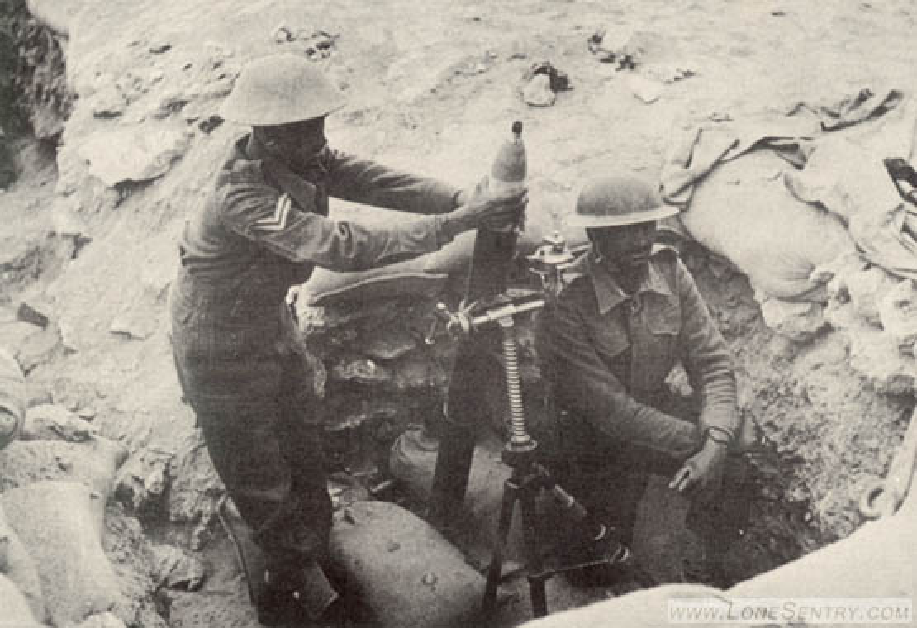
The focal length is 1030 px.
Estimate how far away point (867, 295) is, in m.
4.105
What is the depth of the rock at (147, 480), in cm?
452.0
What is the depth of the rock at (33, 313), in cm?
585.7
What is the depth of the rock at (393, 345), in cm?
480.9
